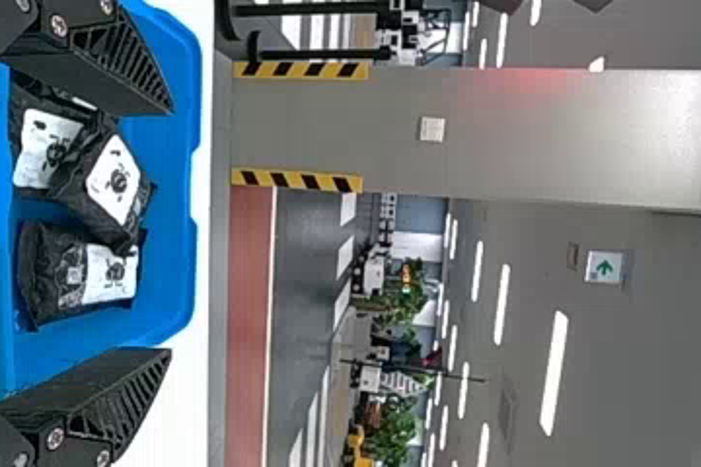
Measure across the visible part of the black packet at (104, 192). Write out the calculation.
Real size ≈ 7.0 cm
Edges: (81, 220), (134, 157)
Size in the image = √((134 − 81)² + (220 − 157)²) = 82 px
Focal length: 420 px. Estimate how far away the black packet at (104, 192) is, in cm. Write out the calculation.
Depth = focal length × real size / size in the image = 420 × 7.0 / 82 = 35.9 cm
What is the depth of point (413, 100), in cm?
230.4
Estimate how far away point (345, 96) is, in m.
2.372
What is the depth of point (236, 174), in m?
2.562
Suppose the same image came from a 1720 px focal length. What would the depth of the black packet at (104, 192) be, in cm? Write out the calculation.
Depth = focal length × real size / size in the image = 1720 × 7.0 / 82 = 146.8 cm
